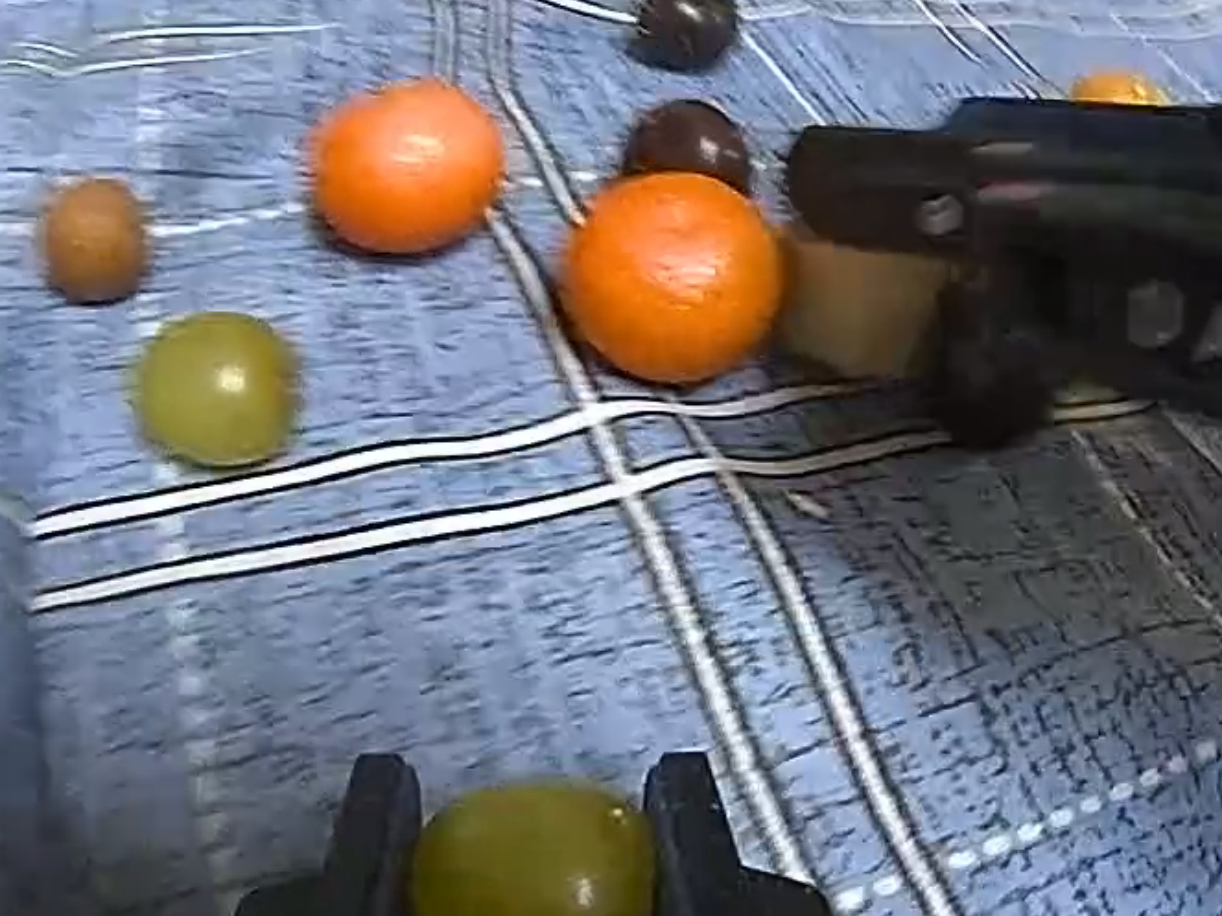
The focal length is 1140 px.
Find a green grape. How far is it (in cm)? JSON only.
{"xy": [533, 876], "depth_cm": 10.6}
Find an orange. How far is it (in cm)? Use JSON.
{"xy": [677, 260], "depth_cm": 17.3}
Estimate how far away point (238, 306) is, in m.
0.195
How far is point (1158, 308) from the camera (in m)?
0.092
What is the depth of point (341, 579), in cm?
16.1
